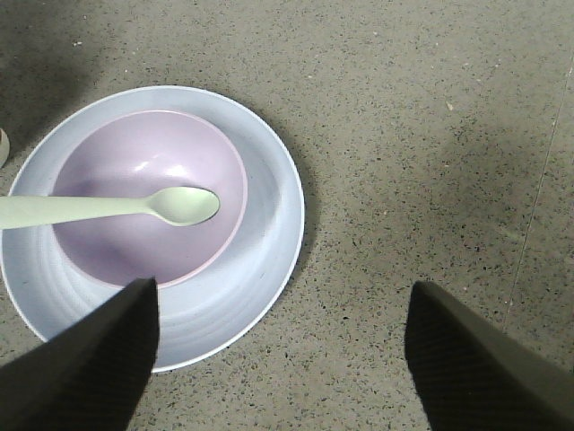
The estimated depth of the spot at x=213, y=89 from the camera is 40.7 cm.
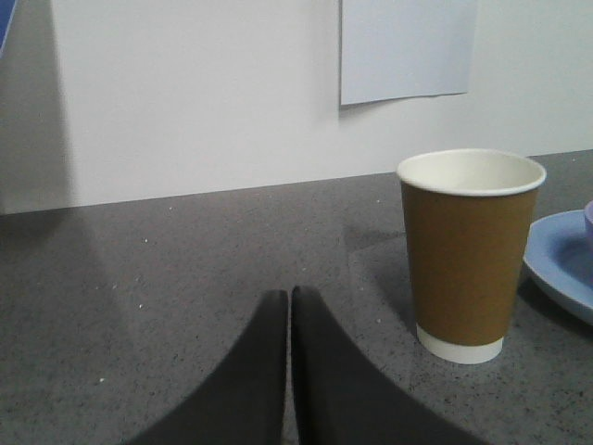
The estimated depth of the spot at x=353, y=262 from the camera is 45.9 cm.
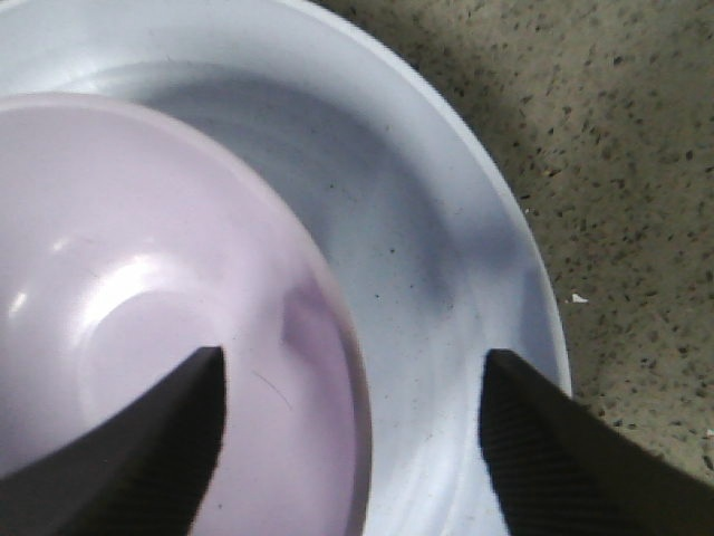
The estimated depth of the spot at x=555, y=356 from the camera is 11.8 cm.
